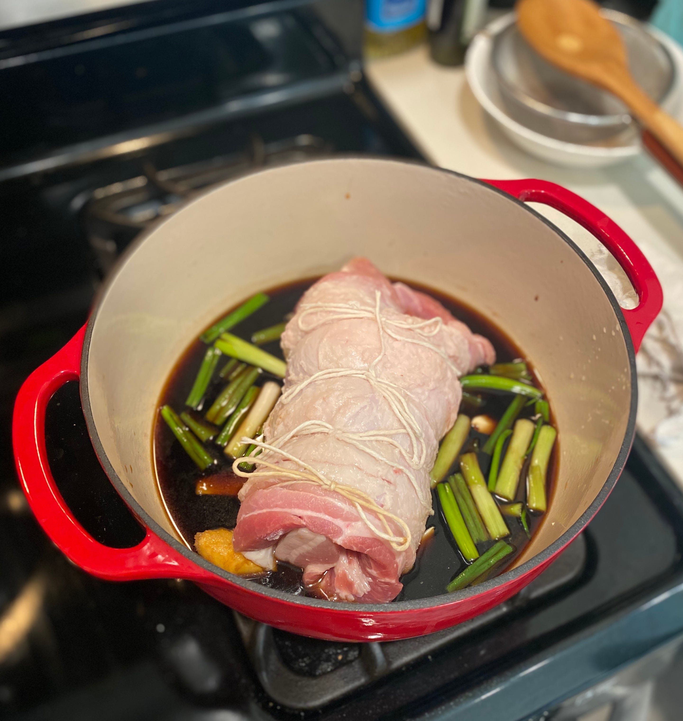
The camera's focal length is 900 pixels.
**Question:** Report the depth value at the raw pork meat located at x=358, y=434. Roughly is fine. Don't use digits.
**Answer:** Seventeen inches.

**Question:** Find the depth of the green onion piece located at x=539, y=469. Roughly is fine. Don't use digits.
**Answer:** Nineteen inches.

